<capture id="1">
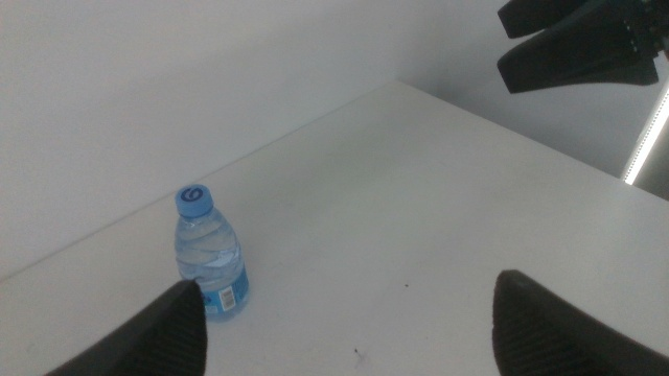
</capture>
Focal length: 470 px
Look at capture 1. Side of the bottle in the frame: left.
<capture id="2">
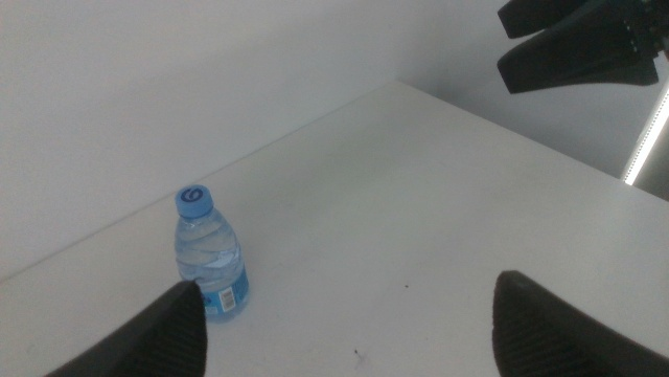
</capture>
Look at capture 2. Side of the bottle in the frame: left.
